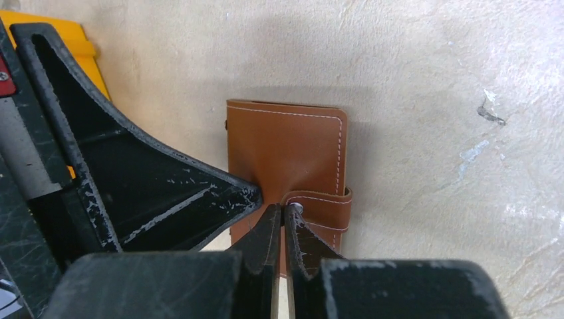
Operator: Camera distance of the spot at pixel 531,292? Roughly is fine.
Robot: 137 millimetres
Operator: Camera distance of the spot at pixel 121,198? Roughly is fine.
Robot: 116 millimetres
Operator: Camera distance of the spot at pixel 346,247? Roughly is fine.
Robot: 175 millimetres
